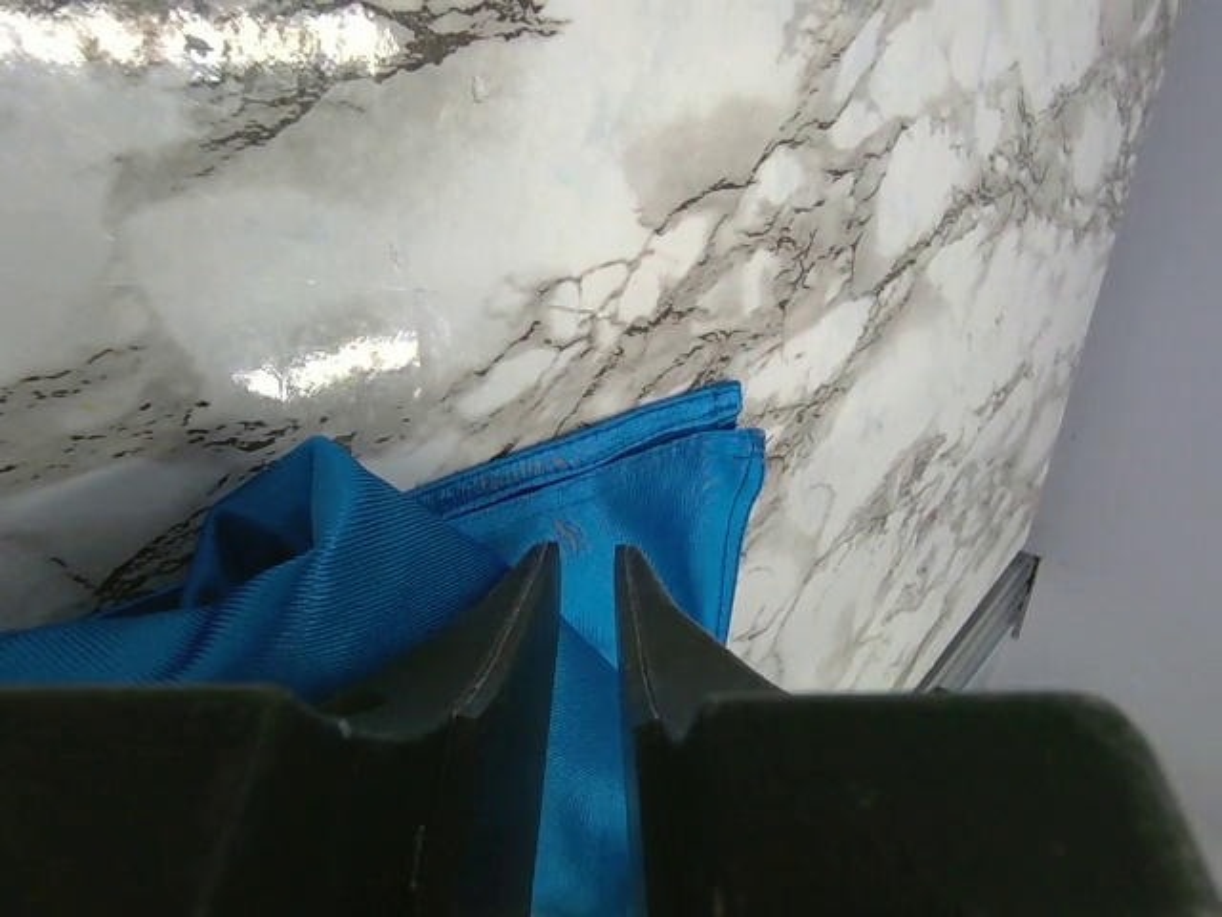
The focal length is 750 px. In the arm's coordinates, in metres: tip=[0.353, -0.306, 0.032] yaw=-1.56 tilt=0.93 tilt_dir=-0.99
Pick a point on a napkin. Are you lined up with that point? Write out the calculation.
Napkin: pixel (650, 469)
Spot straight below the gripper: (534, 537)
Error right in the image ≈ 0.037 m
Error up in the image ≈ 0.004 m
Image right, in the arm's axes = (cos(yaw), sin(yaw)) = (cos(-1.56), sin(-1.56)) = (0.011, -1.000)
Image up, in the arm's axes = (-sin(yaw), cos(yaw)) = (1.000, 0.011)
Move = error right · image right + error up · image up = 0.037 · (0.011, -1.000) + 0.004 · (1.000, 0.011) = (0.004, -0.037) m
New position = tip + move = (0.353, -0.306) + (0.004, -0.037) = (0.357, -0.343) m
Length of the move = √(0.004² + (-0.037)²) = 0.037 m
Lined up (within 0.02 m)? 0.037 ≥ 0.02, so no
